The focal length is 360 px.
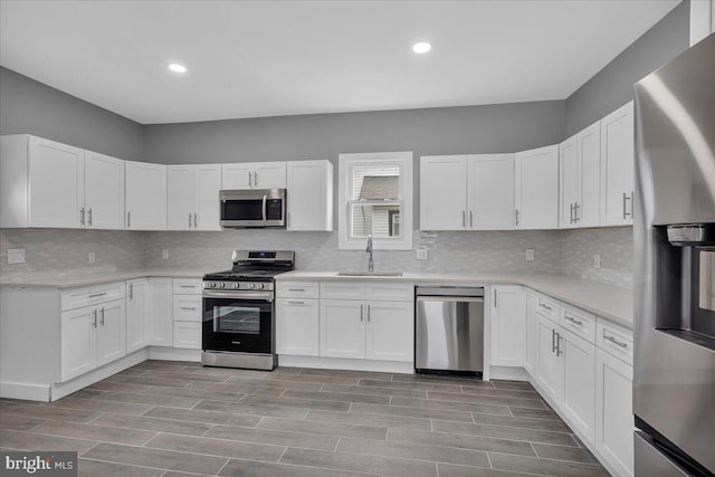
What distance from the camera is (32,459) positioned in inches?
83.9

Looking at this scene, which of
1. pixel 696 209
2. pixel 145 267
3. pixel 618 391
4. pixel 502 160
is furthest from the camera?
pixel 145 267

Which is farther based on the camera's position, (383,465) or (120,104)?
(120,104)

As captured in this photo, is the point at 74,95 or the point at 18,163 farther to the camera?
the point at 74,95

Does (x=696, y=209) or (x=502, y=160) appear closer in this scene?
(x=696, y=209)

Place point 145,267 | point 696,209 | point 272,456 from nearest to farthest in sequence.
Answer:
point 696,209 → point 272,456 → point 145,267

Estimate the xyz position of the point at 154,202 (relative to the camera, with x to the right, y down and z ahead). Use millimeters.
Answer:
(-2348, -414, 4172)

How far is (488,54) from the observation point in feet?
9.35

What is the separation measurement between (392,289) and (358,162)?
156 cm

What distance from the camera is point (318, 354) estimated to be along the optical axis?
142 inches

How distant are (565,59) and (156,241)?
4840mm

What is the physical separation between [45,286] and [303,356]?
7.39 ft

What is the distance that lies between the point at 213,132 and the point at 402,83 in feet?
8.17

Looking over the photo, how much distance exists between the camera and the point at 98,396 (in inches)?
118

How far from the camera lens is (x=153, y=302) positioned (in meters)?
3.89

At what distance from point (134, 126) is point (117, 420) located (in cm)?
351

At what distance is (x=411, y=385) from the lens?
10.5ft

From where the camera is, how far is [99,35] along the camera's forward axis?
2602 millimetres

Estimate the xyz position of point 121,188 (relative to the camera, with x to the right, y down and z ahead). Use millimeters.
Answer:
(-2524, -537, 3850)

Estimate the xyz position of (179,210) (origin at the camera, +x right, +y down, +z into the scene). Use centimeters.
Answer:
(-208, -33, 420)

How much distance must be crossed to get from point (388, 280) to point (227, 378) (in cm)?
178

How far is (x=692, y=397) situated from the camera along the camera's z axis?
931 millimetres

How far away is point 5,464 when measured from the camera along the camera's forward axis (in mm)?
2074
